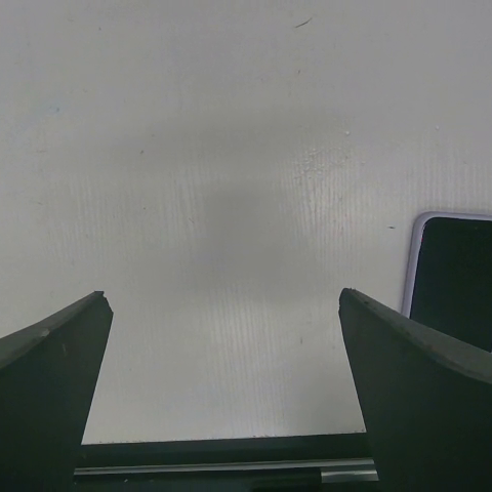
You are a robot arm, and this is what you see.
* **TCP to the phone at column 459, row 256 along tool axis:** 11.4 centimetres
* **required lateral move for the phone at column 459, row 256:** right
